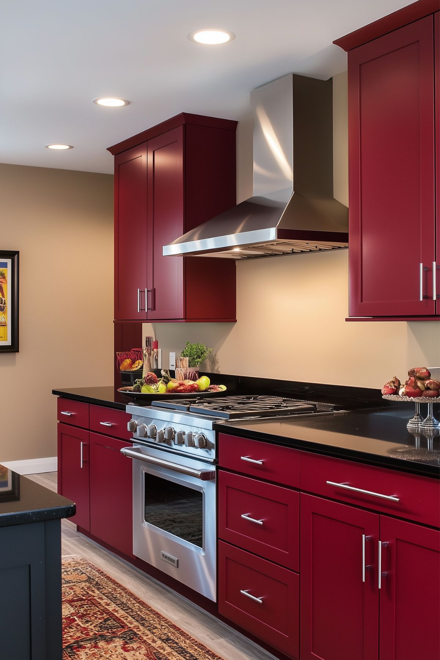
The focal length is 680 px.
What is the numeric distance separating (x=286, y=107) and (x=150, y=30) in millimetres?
792

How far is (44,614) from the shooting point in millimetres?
1578

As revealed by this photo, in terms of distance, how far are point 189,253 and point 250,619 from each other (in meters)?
1.77

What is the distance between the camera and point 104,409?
12.1 feet

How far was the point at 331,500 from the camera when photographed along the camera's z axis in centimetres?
221

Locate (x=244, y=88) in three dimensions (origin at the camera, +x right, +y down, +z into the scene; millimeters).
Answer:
(123, -1230, 3445)

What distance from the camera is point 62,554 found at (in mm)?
3818

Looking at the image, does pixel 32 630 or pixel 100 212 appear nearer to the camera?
pixel 32 630

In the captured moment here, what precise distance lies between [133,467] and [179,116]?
6.48ft

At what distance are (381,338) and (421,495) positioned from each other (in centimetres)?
120

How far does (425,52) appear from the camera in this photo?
7.95 ft

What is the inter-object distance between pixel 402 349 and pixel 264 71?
1463mm

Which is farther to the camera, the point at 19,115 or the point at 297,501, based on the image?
the point at 19,115

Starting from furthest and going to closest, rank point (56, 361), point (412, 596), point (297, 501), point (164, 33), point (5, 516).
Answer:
point (56, 361) → point (164, 33) → point (297, 501) → point (412, 596) → point (5, 516)

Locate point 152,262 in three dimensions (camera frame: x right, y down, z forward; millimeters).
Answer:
(-416, -413, 4176)

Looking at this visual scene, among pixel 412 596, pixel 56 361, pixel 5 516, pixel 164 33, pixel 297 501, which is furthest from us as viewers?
pixel 56 361

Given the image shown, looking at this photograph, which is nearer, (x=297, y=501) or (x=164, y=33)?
(x=297, y=501)

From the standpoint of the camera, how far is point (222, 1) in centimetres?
250

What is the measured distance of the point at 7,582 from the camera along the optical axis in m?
1.54

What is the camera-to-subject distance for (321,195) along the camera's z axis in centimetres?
322

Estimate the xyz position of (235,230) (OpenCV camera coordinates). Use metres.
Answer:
(0.07, -0.46, 3.14)

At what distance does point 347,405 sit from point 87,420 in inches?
61.0

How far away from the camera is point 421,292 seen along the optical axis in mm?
2418
